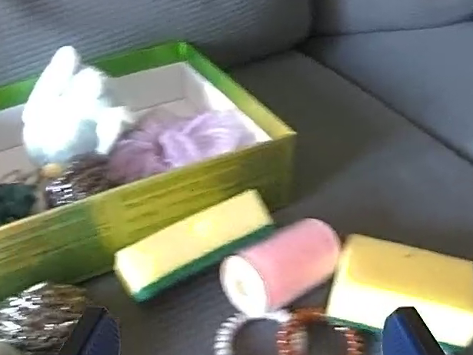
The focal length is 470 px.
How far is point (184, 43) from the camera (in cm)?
47.0
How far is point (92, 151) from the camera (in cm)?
37.7
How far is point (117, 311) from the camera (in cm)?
30.0
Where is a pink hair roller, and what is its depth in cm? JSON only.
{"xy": [276, 270], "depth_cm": 27.4}
